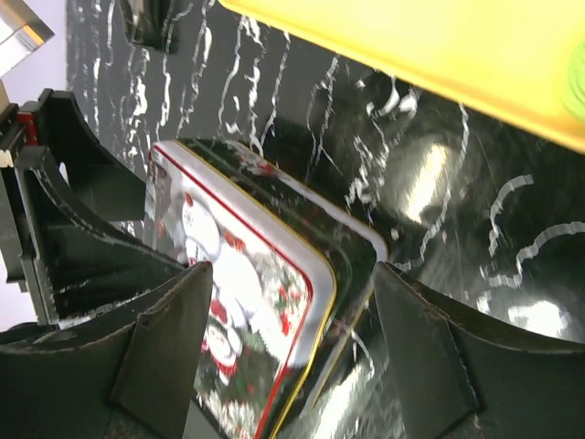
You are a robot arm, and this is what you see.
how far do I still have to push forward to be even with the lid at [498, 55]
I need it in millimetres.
About 82 mm.
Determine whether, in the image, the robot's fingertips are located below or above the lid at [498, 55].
The robot's fingertips appear below the lid at [498, 55] in the image.
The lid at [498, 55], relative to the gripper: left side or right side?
Right, that's it.
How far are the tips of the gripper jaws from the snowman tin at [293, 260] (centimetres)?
2.4 cm in a straight line.
